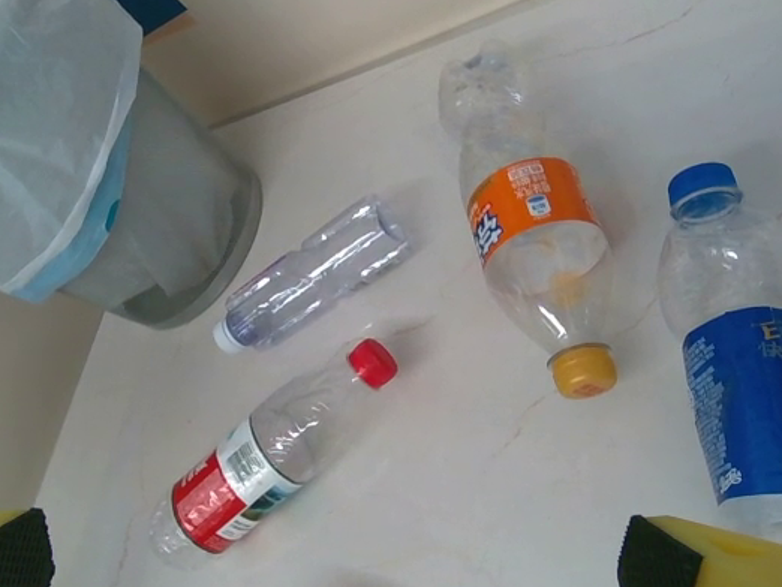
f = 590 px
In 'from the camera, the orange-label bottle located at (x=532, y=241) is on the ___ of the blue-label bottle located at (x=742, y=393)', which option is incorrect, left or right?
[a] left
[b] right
[b]
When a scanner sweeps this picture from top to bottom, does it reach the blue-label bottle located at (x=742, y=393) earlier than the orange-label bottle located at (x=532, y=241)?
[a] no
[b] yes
[a]
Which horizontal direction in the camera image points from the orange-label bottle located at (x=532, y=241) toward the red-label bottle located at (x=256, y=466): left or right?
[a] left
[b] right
[a]
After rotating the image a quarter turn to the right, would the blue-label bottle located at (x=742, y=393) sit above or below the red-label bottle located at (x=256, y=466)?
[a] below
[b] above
[a]
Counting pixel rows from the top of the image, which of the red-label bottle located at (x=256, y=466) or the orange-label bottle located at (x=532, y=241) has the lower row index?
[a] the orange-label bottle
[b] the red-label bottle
[a]
